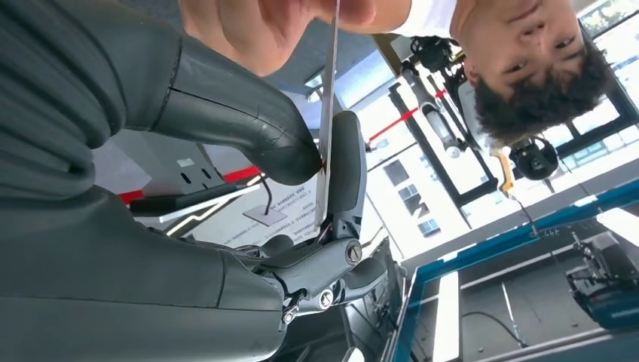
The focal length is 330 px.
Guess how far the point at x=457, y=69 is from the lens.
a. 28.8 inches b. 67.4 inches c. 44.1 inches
b
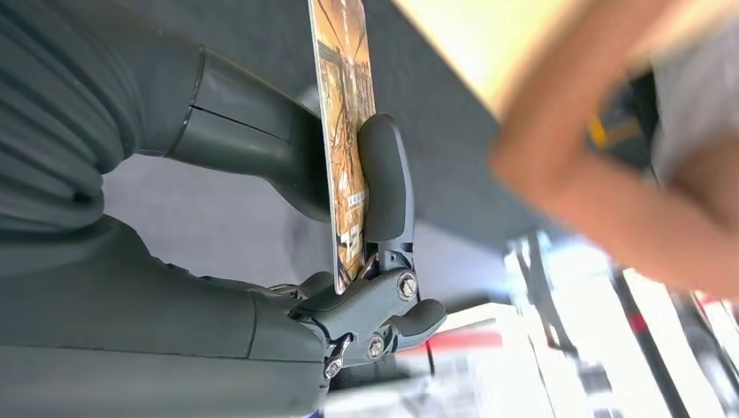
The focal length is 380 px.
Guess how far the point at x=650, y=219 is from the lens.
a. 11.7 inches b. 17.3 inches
b
